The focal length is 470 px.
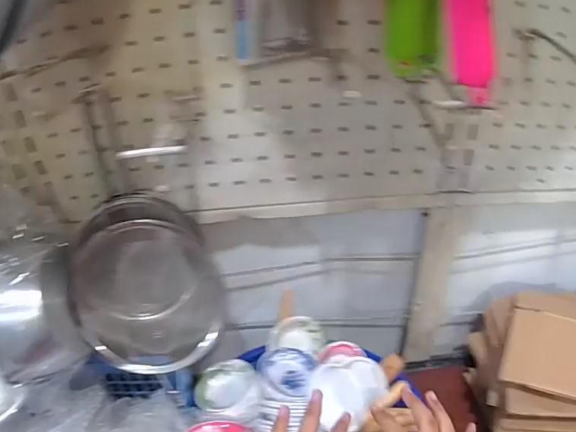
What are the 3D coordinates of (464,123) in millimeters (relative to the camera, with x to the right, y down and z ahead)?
(200, -108, 503)

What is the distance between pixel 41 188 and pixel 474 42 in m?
0.498

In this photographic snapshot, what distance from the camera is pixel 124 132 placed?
0.490 m

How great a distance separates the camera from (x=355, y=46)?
44.5 centimetres

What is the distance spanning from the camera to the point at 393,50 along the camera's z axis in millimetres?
343

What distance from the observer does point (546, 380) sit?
0.523 meters

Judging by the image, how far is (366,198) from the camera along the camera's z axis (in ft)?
1.860

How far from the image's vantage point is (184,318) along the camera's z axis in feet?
1.710

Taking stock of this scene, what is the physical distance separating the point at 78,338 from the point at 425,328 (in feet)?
1.786

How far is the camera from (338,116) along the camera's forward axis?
49.8 cm

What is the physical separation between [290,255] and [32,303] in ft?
1.190

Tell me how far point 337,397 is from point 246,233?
0.827ft

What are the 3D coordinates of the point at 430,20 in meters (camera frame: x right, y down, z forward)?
(0.104, -0.146, 0.314)

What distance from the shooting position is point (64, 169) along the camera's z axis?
0.521 meters

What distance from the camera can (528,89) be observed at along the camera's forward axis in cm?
47.4

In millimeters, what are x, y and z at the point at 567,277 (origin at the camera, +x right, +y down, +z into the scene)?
(518, 110, 757)
